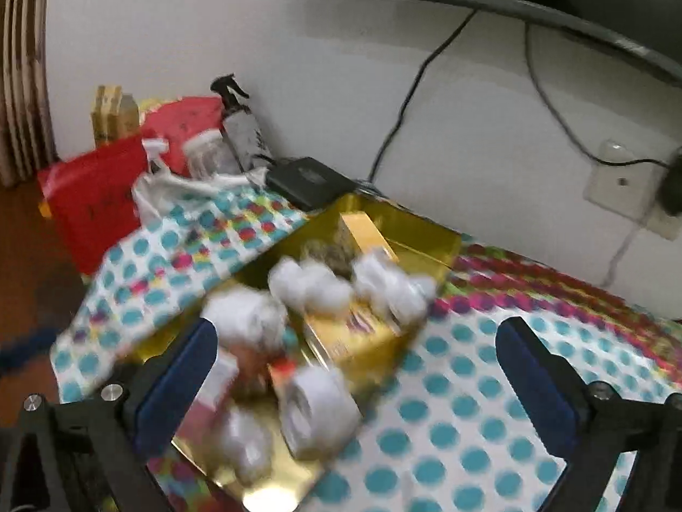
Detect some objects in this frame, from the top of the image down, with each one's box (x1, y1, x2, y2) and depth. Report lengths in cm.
1. spray bottle: [210, 74, 273, 173]; 52.2 cm
2. yellow box: [90, 85, 107, 148]; 40.8 cm
3. red gift bag: [141, 96, 223, 176]; 52.8 cm
4. red gift bag: [38, 135, 147, 274]; 33.2 cm
5. white plastic bag: [132, 139, 267, 225]; 41.3 cm
6. yellow box: [337, 211, 398, 262]; 34.1 cm
7. yellow box: [303, 301, 403, 384]; 24.6 cm

